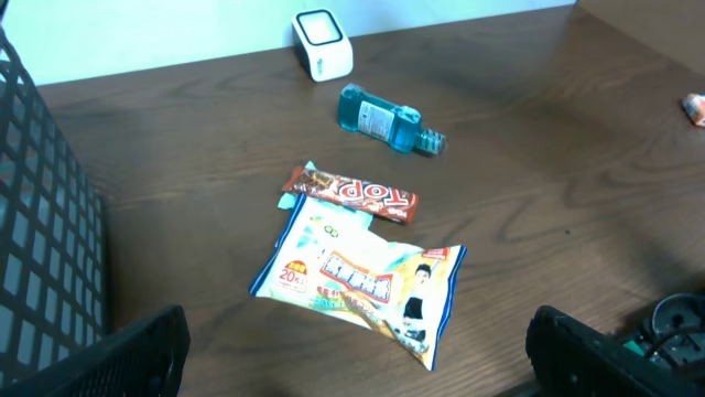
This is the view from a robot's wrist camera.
Give me the direct distance from the point at column 165, row 264 to the point at column 296, row 121. Use centimeters.
=> around 31 centimetres
how far between the point at column 243, row 294 and the point at column 619, row 169
Use centimeters.
=> around 62 centimetres
How far is the point at column 619, row 169 from where the picture was taken (centimeters)?
=> around 59 centimetres
Give me the range from the camera to the point at column 165, row 264. Use centimeters.
=> around 43 centimetres
Please tell me the depth of the point at column 243, row 294 as seen from the camera. Use centimeters.
=> around 42 centimetres
